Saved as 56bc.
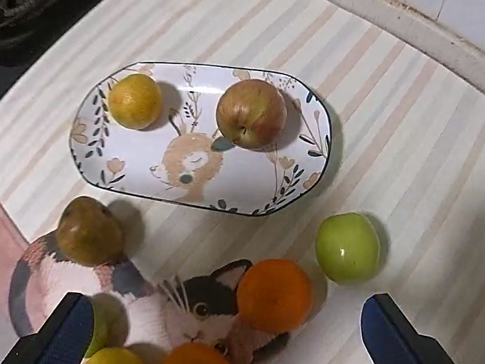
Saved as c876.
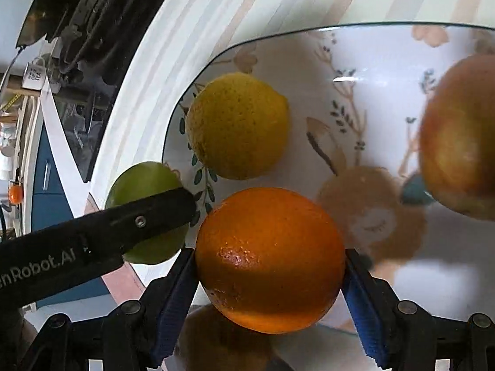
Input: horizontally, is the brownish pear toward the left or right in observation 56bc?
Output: Left.
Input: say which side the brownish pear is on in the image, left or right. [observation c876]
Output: Right.
